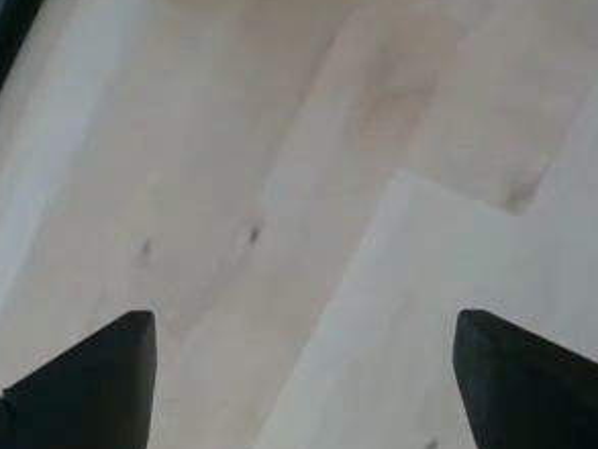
1. Which of the two, point (494, 284) or point (507, 390), is further from the camera? Answer in JSON.
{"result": "point (494, 284)"}
2. Distance of point (441, 66) from the lens? (in cm) Answer in JSON.
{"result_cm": 24.6}
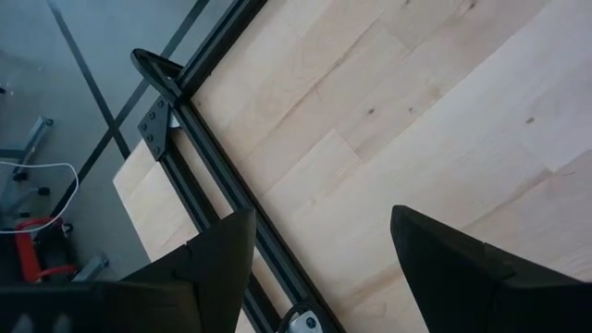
3. Which of the two, point (88, 176) or point (18, 49), is further from the camera? Answer in JSON.
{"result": "point (18, 49)"}
4. Distance of point (30, 129) from the lens? (in cm) Answer in JSON.
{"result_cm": 239.6}
